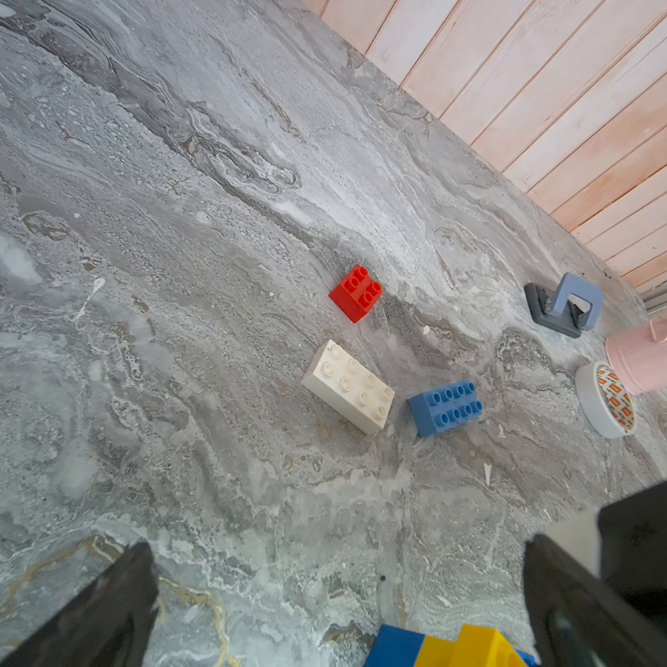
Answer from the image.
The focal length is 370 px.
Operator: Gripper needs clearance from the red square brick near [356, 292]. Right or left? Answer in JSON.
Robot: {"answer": "left"}
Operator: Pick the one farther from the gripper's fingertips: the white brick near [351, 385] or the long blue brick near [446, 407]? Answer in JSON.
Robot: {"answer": "long blue brick"}
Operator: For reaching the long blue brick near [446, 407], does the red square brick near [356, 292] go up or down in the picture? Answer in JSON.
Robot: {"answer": "down"}
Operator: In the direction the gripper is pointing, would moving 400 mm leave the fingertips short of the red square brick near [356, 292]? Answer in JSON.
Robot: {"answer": false}
